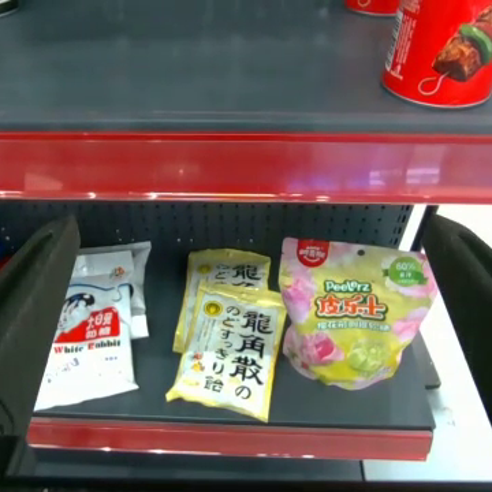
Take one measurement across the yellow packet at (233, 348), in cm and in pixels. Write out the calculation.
Physical span ≈ 12.1 cm
Opposite edges: (190, 340), (277, 358)
Span in pixels = √((277 − 190)² + (358 − 340)²) = 89 px
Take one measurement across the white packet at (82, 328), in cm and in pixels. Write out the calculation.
Physical span ≈ 17.7 cm
Opposite edges: (80, 277), (86, 399)
Span in pixels = √((86 − 80)² + (399 − 277)²) = 122 px
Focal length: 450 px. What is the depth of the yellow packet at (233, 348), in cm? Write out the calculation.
Depth = focal length × physical span / span in pixels = 450 × 12.1 / 89 = 61.2 cm
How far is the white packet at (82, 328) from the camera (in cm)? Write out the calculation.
Depth = focal length × physical span / span in pixels = 450 × 17.7 / 122 = 65.3 cm
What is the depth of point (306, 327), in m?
0.553
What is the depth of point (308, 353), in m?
0.575
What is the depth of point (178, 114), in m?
0.263
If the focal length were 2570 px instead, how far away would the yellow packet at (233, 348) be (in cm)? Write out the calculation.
Depth = focal length × physical span / span in pixels = 2570 × 12.1 / 89 = 349.4 cm
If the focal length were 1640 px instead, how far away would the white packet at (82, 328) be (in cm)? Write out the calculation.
Depth = focal length × physical span / span in pixels = 1640 × 17.7 / 122 = 237.9 cm
